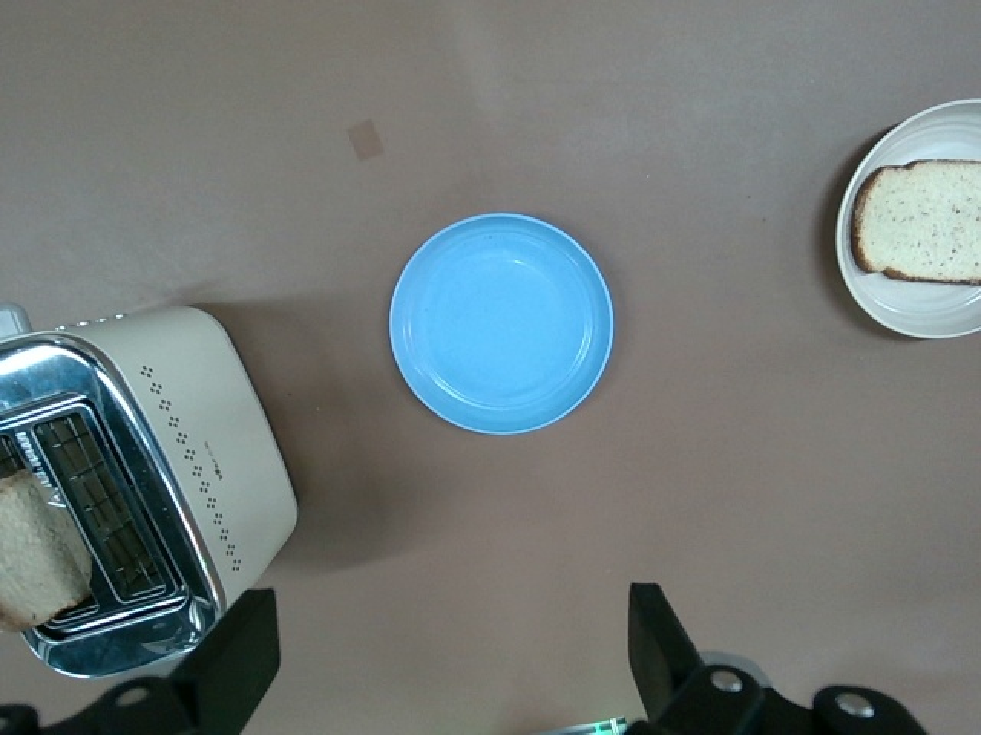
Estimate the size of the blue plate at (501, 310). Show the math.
Real size ≈ 20.0 cm
Edge pixels: (401, 274), (600, 373)
Size in pixels = sqrt((600 - 401)^2 + (373 - 274)^2) = 222 px
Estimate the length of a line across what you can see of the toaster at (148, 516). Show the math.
Real size ≈ 26.5 cm
Edge pixels: (148, 313), (148, 665)
Size in pixels = 665 - 313 = 352 px
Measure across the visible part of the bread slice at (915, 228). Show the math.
Real size ≈ 10.0 cm
Edge pixels: (915, 163), (915, 280)
Size in pixels = 280 - 163 = 117 px
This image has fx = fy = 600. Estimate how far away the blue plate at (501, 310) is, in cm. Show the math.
Distance = focal length * real size / size in pixels = 600 * 20.0 / 222 = 54.1 cm
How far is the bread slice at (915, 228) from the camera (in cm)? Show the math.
Distance = focal length * real size / size in pixels = 600 * 10.0 / 117 = 51.3 cm
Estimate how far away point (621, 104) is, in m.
0.508
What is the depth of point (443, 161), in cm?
52.0
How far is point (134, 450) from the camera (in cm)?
39.1
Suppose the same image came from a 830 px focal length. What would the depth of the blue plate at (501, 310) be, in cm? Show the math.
Distance = focal length * real size / size in pixels = 830 * 20.0 / 222 = 74.8 cm
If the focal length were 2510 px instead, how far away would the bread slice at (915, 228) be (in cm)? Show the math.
Distance = focal length * real size / size in pixels = 2510 * 10.0 / 117 = 214.5 cm
